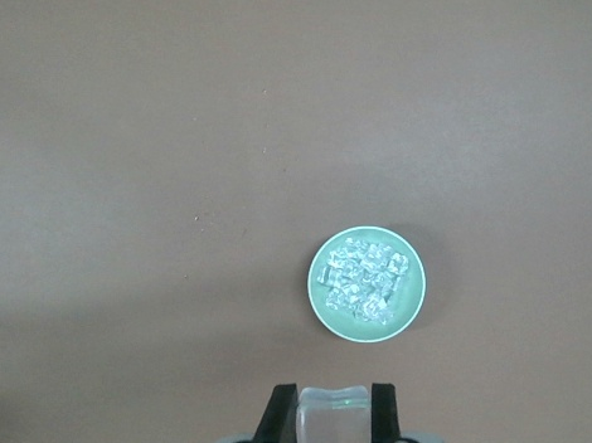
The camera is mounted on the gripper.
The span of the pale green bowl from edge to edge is 13.7 cm.
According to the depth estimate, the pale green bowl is 58.0 cm from the camera.
